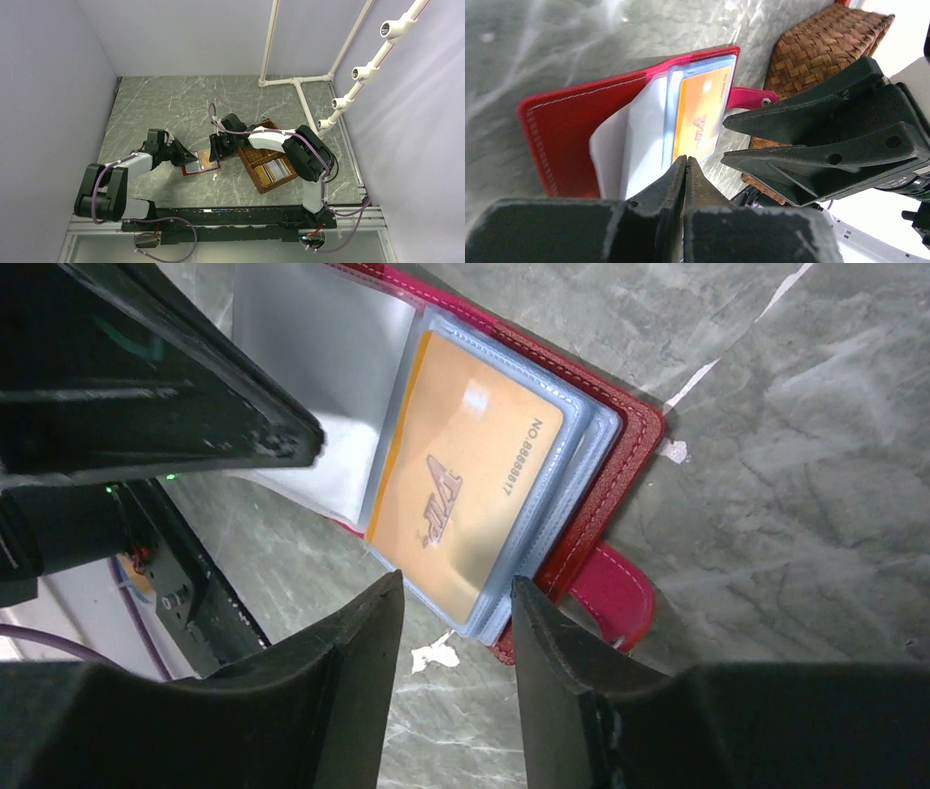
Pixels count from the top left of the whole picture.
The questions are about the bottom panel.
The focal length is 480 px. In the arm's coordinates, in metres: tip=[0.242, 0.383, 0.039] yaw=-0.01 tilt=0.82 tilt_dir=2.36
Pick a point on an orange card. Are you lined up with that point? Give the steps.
Orange card: at (471, 493)
Where the gripper would land if it went straight down: (474, 572)
Offset right in the picture ≈ -0.002 m
Offset up in the picture ≈ 0.026 m
Picture right, in the arm's axes = (cos(yaw), sin(yaw)) = (cos(-0.01), sin(-0.01)) = (1.000, -0.010)
Picture up, in the arm's axes = (-sin(yaw), cos(yaw)) = (0.010, 1.000)
Move = offset right * picture right + offset up * picture up = -0.002 * (1.000, -0.010) + 0.026 * (0.010, 1.000) = (-0.002, 0.026) m
Target = tip + move = (0.242, 0.383) + (-0.002, 0.026) = (0.240, 0.409) m
Distance to move = sqrt((-0.002)^2 + 0.026^2) = 0.026 m
Lined up (within 0.02 m)? 0.026 >= 0.02, so no
